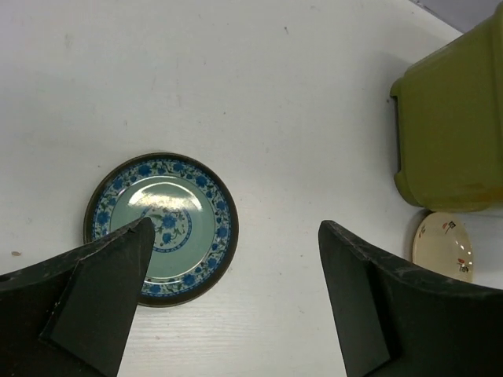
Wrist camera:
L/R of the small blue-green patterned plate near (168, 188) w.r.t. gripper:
Left
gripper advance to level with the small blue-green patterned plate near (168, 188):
124 millimetres
